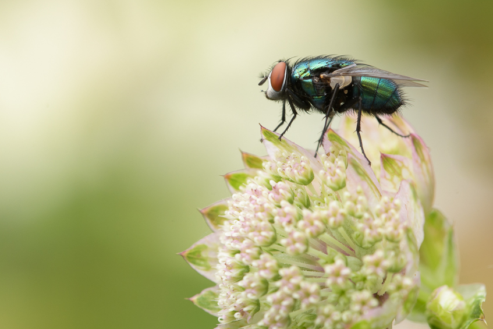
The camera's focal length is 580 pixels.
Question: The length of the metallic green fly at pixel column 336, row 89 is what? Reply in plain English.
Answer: Approximately 11mm.

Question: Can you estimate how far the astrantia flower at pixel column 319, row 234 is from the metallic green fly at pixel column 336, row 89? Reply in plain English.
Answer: approx 11mm

